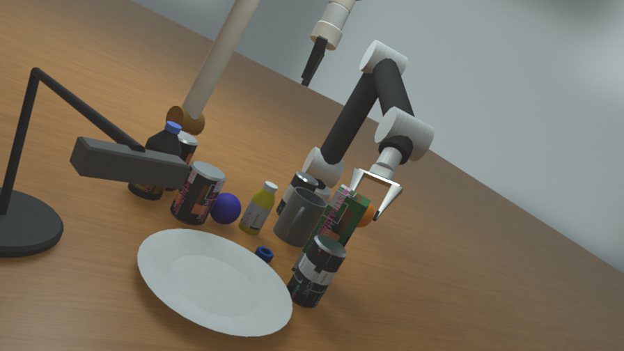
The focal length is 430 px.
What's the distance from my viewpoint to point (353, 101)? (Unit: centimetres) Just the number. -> 132.3
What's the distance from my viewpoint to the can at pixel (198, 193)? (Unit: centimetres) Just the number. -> 82.6
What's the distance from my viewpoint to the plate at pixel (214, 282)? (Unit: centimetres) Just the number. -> 71.1
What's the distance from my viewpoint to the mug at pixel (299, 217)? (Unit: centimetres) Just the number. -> 94.8
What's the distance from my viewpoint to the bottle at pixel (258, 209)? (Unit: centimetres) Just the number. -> 92.5
